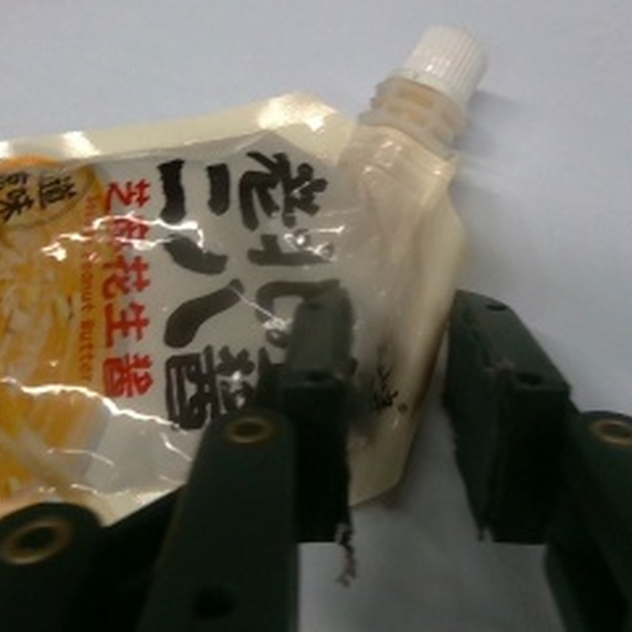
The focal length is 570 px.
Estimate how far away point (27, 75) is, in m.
0.164
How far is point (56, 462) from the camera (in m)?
0.098
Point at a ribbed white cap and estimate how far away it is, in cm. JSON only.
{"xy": [446, 64], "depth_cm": 12.4}
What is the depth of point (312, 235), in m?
0.115
